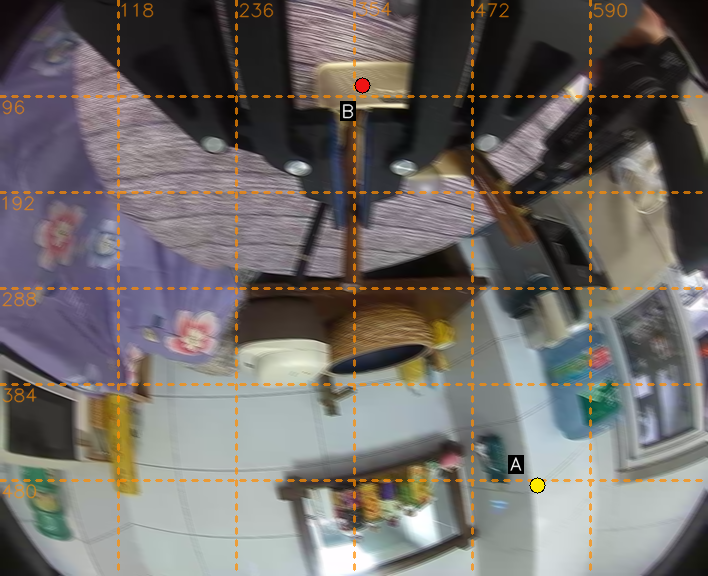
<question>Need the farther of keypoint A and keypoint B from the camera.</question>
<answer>keypoint A</answer>
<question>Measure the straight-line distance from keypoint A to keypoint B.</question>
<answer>114.5 centimeters</answer>
